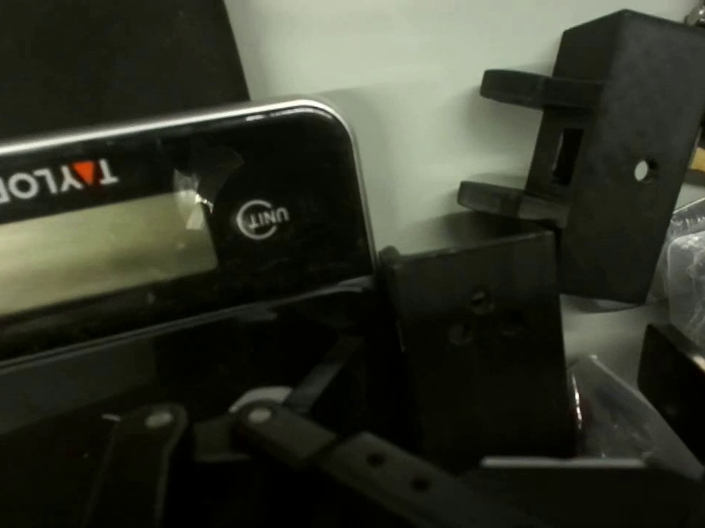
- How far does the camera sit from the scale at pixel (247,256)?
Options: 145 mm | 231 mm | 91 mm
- 145 mm
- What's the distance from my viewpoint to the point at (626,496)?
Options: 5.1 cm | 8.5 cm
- 8.5 cm
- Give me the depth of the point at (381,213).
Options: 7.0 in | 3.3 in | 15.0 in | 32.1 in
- 7.0 in
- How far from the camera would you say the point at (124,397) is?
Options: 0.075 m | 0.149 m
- 0.149 m
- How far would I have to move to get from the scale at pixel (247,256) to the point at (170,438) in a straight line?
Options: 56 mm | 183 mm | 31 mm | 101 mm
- 56 mm
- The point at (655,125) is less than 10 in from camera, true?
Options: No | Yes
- Yes
